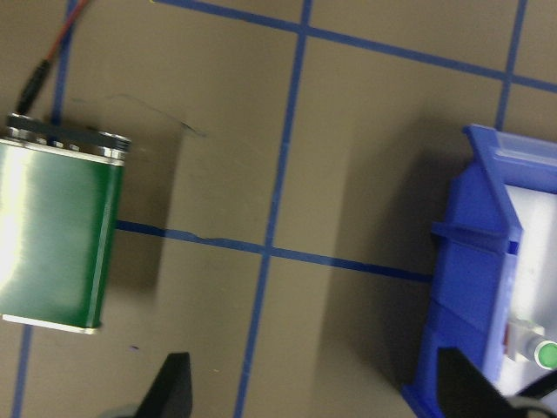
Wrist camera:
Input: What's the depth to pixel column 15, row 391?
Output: 43.1 cm.
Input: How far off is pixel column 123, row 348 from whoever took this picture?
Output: 43.6 cm.
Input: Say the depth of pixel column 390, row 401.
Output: 46.7 cm.
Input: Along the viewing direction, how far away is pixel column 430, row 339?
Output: 44.4 cm.
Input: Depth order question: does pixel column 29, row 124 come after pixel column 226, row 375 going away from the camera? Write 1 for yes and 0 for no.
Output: 0
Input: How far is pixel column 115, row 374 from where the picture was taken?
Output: 43.8 cm.
